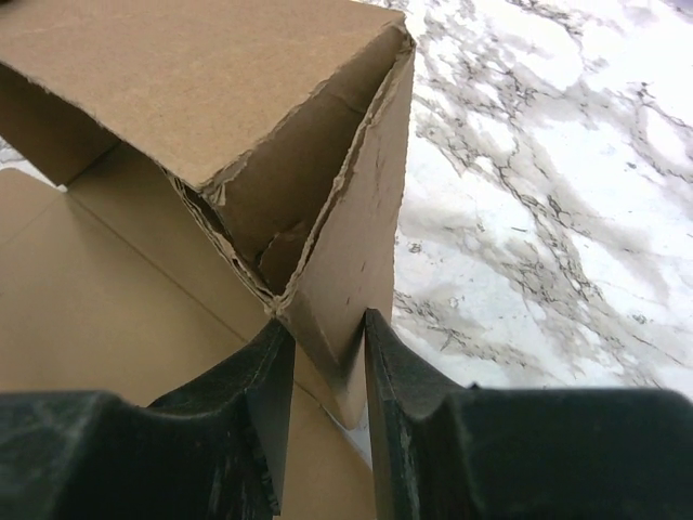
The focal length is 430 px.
Is the gripper situated to the left of the box near <222, 138>? Return a boolean.
Answer:
false
Toward the cardboard near <267, 105>, how far does the box near <222, 138> need to go in each camera direction: left/right, up/down, forward/back? (in centimetres)
Answer:
0.7 centimeters to the right, then 0.7 centimeters up, then 0.4 centimeters forward
